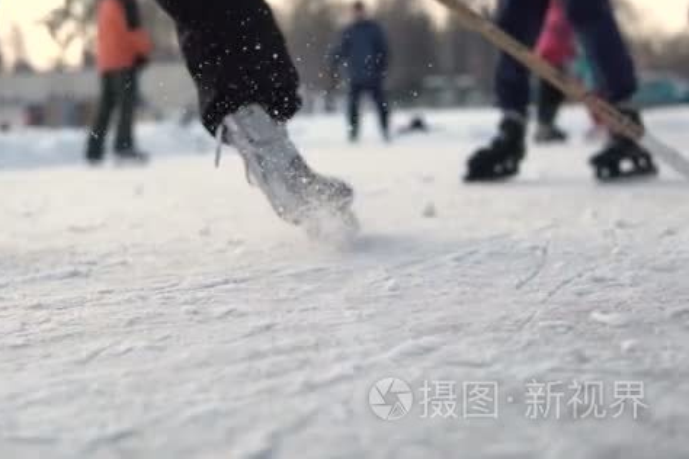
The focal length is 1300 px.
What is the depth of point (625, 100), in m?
4.876
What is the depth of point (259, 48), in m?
3.575
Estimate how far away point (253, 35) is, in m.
3.583
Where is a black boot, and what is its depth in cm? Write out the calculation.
Position in the image: (624, 157)
Opposite edges: (599, 179), (641, 124)
Apparent size = sqrt((641 - 599)^2 + (179 - 124)^2) = 69 px
Actual size: about 26.0 cm
Depth = focal length * actual size / apparent size = 1300 * 26.0 / 69 = 489.9 cm
